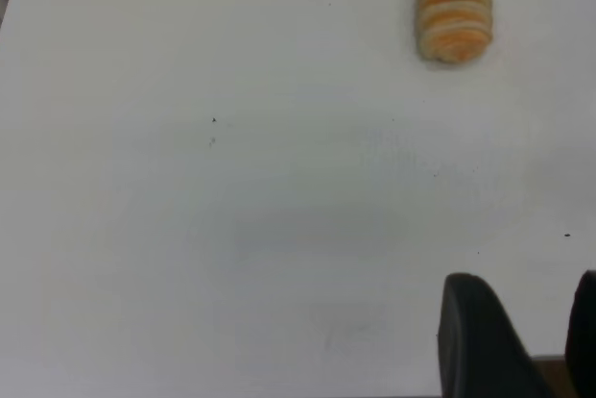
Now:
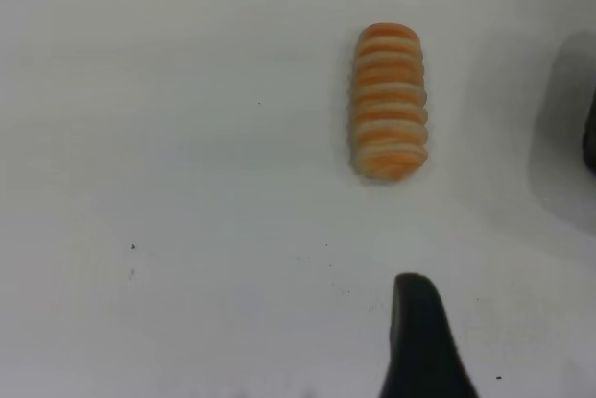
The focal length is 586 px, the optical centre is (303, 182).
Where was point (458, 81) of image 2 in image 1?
out of view
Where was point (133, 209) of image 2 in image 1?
[214, 90]
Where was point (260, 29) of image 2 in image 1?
out of view
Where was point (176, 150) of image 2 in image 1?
[252, 43]
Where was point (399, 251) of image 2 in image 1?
[464, 126]
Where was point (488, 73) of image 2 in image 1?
out of view
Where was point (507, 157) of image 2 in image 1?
[573, 44]
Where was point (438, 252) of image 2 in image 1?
[503, 126]
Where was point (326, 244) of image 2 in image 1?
[392, 120]
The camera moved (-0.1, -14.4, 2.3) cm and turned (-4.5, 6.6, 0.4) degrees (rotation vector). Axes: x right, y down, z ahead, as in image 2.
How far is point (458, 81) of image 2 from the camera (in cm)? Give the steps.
Same point in image 1: out of view, so can't triangulate
Estimated depth ≈ 54.5 cm
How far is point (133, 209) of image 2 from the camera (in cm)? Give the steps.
Same point in image 1: (214, 90)
Lens distortion: small
Corrected for the turn = (214, 90) rotated by (4.5, -6.6, -0.4) degrees = (141, 40)
Disparity in y = 40 - 209 = -169 px
Pixels from centre = 40 - 182 = -142 px
Depth = (focal length × move down - pixels from centre × move ahead) / disparity = (586 × (-14.4) - (-142) × 2.3) / (-169) = (-8438.4 - (-326.6)) / (-169) = -8111.8 / (-169) = 48.0 cm
